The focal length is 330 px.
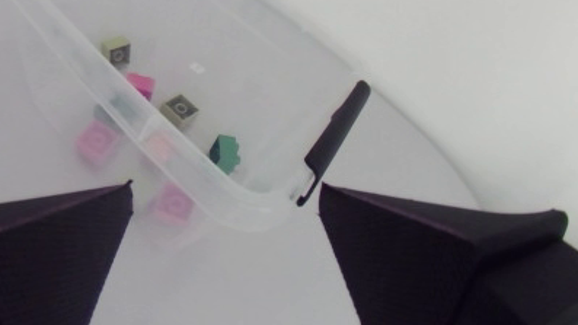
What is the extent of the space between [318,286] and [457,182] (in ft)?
1.340

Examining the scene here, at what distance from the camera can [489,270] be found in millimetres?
46

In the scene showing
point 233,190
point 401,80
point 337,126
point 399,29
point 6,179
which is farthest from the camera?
point 401,80

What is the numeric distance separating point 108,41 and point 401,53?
1.590ft

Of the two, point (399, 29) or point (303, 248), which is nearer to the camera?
point (303, 248)

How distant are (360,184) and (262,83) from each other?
19.4 centimetres

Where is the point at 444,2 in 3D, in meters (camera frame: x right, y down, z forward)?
(0.277, -0.252, 0.470)

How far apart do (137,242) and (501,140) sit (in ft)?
2.124

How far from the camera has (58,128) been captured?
0.272m

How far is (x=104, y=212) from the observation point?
0.078 meters

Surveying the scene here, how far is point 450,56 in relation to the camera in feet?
1.720

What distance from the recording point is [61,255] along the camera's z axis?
0.058 metres

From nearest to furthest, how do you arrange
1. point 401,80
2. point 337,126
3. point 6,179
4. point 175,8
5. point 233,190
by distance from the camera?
point 233,190, point 337,126, point 6,179, point 175,8, point 401,80

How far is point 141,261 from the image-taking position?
26.0 centimetres

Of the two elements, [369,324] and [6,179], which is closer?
[369,324]

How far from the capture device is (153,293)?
251 mm

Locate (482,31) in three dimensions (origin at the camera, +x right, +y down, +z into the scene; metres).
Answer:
(0.346, -0.203, 0.471)

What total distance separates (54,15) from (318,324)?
1.124 feet

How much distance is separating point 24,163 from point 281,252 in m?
0.270

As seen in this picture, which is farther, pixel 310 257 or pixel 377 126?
pixel 377 126

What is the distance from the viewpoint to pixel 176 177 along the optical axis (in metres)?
0.138

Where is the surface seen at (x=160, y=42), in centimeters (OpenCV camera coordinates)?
(-17.2, -16.0, 40.3)

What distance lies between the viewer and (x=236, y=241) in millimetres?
319
